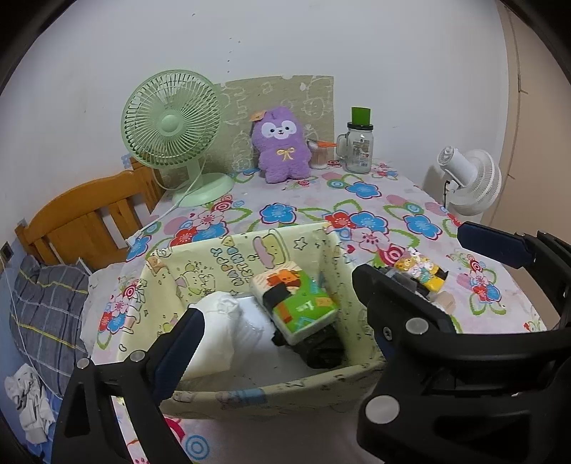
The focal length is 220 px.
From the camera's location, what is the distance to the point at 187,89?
0.305 metres

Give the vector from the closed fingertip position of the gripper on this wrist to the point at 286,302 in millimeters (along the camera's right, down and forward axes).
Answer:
(-1, 11, 57)

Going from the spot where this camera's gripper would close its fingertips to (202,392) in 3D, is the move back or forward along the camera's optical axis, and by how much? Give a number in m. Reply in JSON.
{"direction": "back", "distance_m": 0.028}

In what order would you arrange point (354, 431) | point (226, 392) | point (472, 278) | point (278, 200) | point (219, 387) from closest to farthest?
point (226, 392) → point (354, 431) → point (219, 387) → point (472, 278) → point (278, 200)

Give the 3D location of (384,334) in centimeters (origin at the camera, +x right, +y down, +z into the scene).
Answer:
(3.3, 2.8, 6.5)

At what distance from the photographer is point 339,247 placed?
0.637ft

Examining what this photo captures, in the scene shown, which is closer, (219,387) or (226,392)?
(226,392)

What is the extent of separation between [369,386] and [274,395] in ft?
0.277

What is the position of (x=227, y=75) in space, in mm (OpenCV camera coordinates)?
(-169, -488, 452)

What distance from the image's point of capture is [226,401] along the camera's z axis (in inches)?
3.89

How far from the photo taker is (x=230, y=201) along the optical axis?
0.492 m

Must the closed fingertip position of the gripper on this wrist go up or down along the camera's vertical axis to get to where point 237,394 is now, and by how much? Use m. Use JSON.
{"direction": "down", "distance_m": 0.046}

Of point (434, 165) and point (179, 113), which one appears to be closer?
point (179, 113)

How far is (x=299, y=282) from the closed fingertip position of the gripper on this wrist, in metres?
0.076

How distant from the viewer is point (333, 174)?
0.575m

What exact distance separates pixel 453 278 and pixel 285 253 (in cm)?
26.5

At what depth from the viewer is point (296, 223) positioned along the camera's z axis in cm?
40.2

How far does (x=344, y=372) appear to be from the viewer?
110mm

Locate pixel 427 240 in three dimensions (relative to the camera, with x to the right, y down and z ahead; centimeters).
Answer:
(25.3, -1.7, 34.0)

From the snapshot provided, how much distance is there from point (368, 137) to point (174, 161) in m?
0.486

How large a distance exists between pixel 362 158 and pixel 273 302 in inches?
20.13

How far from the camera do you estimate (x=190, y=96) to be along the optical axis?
1.035 feet

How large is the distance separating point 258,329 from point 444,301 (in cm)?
23.7

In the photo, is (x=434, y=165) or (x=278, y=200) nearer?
(x=278, y=200)

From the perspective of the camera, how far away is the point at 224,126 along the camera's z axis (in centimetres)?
55.1

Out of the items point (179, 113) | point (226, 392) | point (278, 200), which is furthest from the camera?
point (278, 200)

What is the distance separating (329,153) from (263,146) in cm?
20.4
